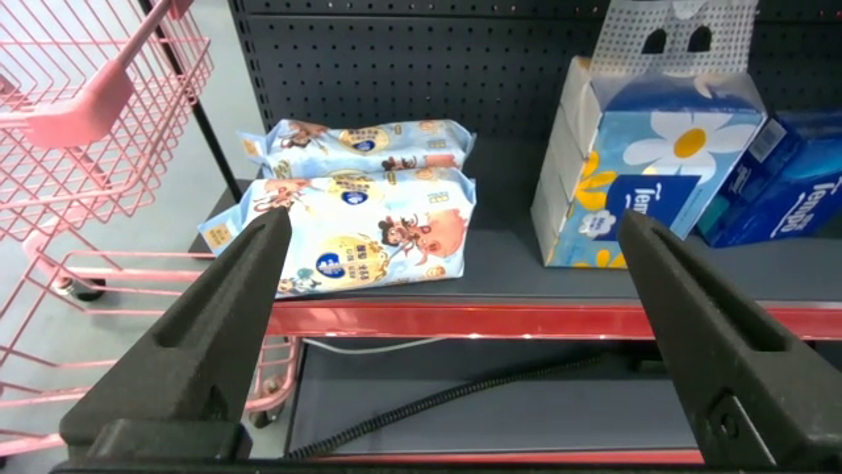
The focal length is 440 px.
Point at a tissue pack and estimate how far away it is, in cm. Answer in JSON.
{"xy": [382, 221], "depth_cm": 39.9}
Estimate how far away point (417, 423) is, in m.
0.769
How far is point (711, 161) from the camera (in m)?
0.380
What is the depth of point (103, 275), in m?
0.914
